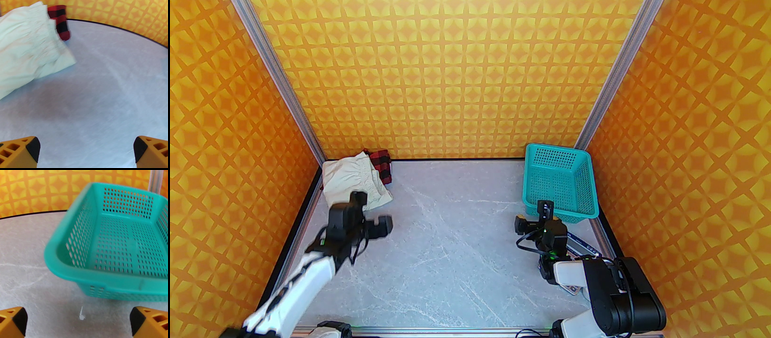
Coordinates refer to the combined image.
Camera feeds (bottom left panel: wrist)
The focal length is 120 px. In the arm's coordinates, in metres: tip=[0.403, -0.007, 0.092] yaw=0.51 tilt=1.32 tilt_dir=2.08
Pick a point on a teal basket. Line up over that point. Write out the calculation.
Teal basket: pixel (104, 276)
Spot straight below the gripper: (75, 329)
Gap right in the picture ≈ 0.023 m
Gap up in the picture ≈ 0.024 m
Picture right, in the arm's axes = (cos(yaw), sin(yaw)) = (cos(0.51), sin(0.51)) = (0.873, 0.488)
Picture up, in the arm's axes = (-sin(yaw), cos(yaw)) = (-0.488, 0.873)
Move = gap right * picture right + gap up * picture up = 0.023 * (0.873, 0.488) + 0.024 * (-0.488, 0.873) = (0.008, 0.032) m
New position = tip + move = (0.403, -0.007) + (0.008, 0.032) = (0.411, 0.025) m
Distance to move = sqrt(0.008^2 + 0.032^2) = 0.033 m
Lined up to begin with (within 0.02 m)? 0.033 >= 0.02, so no
